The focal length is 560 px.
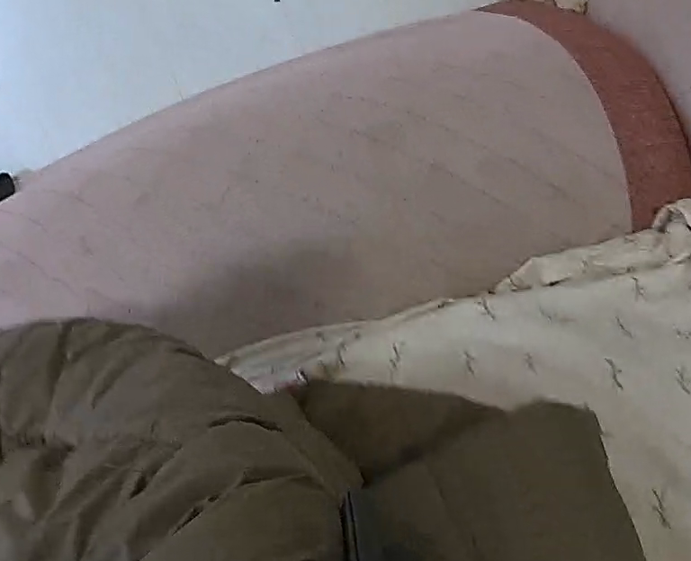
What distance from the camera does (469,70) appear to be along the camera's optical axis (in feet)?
1.487

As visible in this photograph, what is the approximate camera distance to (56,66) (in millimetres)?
607

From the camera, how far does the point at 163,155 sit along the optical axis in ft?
1.513

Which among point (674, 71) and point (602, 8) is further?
point (602, 8)

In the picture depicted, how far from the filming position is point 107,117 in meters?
0.648

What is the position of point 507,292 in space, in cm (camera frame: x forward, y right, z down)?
(42.4, 12.8, 0.7)

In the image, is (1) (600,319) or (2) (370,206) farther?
(2) (370,206)

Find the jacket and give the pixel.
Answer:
(115, 477)

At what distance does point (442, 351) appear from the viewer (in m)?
0.398

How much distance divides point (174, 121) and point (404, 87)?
0.223 metres

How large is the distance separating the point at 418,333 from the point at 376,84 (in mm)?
215

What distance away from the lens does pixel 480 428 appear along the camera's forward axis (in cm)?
24.7

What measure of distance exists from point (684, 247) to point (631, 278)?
6.4cm

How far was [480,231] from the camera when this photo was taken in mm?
438

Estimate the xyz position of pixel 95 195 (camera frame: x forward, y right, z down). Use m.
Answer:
(0.455, -0.220, -0.081)

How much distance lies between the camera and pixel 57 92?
0.621 m

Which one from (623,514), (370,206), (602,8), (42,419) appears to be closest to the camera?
(42,419)

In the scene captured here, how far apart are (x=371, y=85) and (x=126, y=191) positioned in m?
0.228
